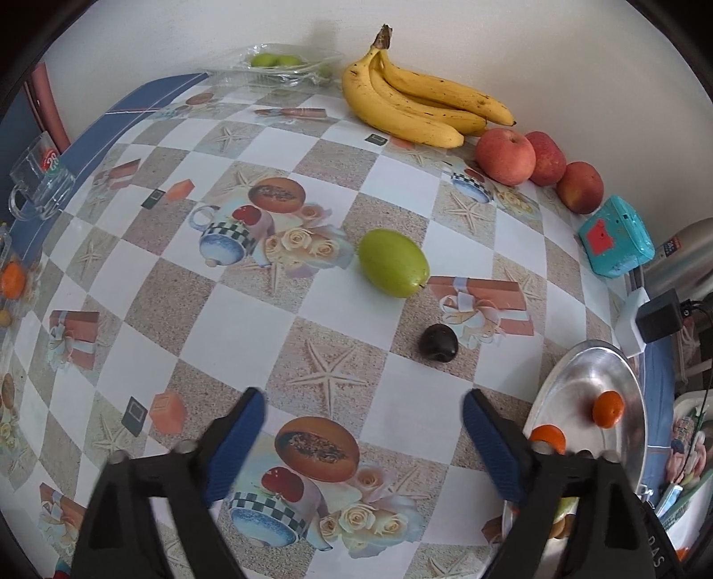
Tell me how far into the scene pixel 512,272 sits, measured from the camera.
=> 8.7 inches
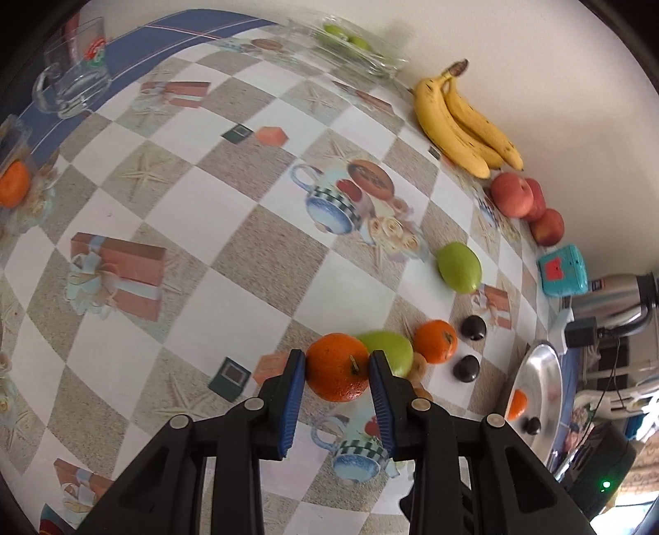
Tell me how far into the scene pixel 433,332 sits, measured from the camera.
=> 7.2 inches
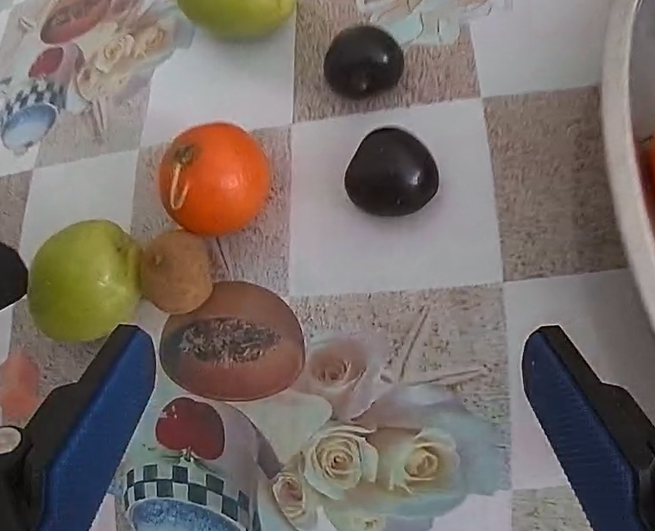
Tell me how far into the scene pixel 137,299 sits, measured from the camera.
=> 6.6 inches
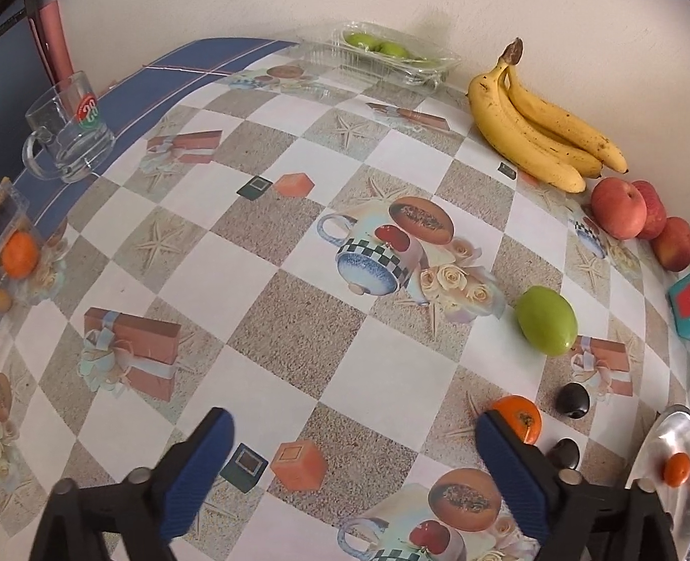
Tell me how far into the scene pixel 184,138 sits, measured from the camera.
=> 10.4 inches
